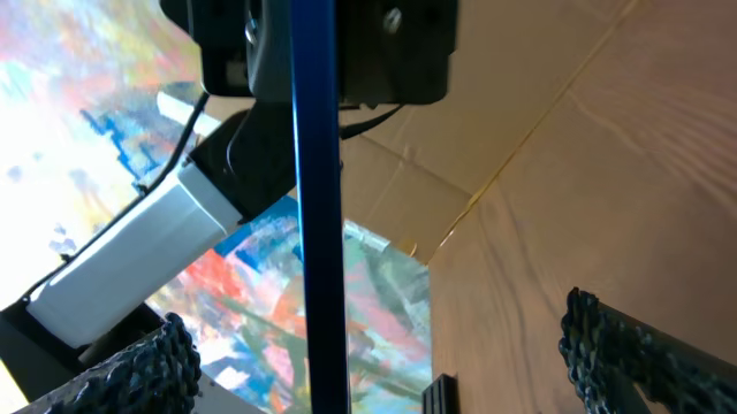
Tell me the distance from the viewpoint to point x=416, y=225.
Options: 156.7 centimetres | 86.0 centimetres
86.0 centimetres
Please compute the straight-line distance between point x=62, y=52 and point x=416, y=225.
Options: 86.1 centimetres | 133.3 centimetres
86.1 centimetres
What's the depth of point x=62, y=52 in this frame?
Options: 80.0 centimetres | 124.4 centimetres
80.0 centimetres
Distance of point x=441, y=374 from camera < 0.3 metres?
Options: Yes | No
No
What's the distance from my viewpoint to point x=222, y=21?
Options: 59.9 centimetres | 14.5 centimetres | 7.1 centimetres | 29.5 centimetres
14.5 centimetres
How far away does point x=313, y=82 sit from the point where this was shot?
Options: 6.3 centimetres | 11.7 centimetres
6.3 centimetres
